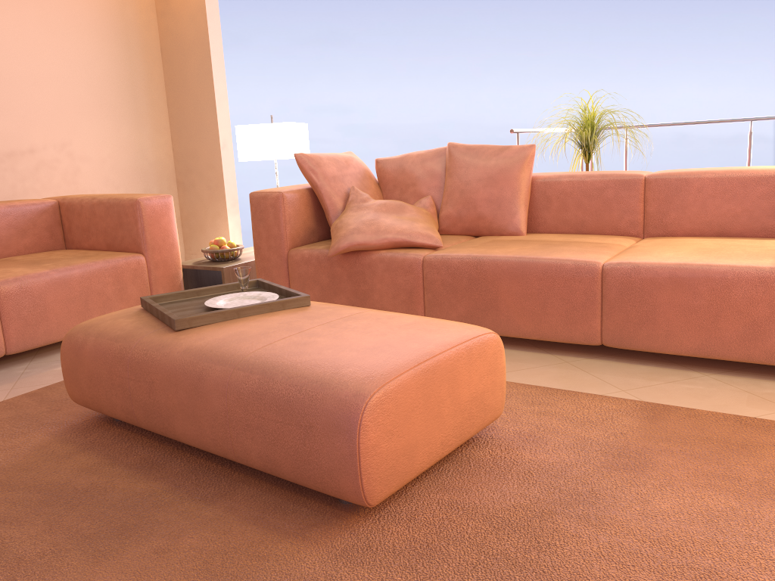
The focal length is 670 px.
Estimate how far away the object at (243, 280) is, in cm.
238.7
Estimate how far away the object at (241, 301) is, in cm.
220.6
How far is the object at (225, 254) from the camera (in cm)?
377.9
